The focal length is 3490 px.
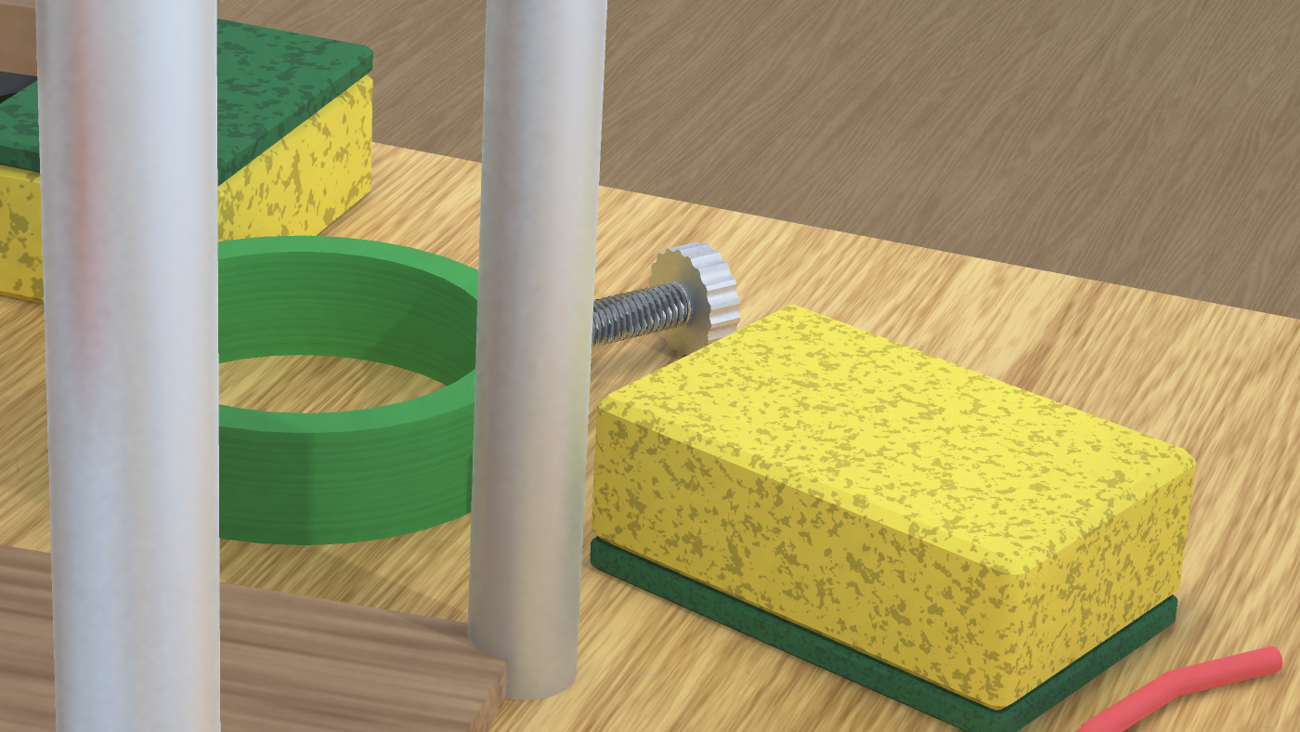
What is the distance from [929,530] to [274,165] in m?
0.217

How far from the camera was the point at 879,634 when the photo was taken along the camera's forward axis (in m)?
0.622

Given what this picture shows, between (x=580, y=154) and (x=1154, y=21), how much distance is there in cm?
312.7

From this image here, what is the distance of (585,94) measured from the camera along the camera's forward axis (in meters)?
0.573

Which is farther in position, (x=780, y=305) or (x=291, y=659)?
(x=780, y=305)

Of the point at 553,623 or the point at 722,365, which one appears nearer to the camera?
the point at 553,623

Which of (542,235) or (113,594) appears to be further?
(542,235)

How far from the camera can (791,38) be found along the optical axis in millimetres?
3541

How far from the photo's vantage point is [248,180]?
2.474 ft

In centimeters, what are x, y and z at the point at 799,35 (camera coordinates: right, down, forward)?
(15.2, -33.6, 355.0)

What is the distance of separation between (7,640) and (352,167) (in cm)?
22.0

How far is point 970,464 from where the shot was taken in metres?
0.631

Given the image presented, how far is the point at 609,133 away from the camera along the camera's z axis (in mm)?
3284

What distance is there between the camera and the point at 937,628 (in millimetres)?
612

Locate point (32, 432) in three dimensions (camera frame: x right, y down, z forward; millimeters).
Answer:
(-125, 13, 704)

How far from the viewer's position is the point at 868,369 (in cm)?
66.5

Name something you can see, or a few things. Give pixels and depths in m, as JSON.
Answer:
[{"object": "bolt", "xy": [674, 302], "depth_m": 0.741}]

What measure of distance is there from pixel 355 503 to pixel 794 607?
0.090 meters
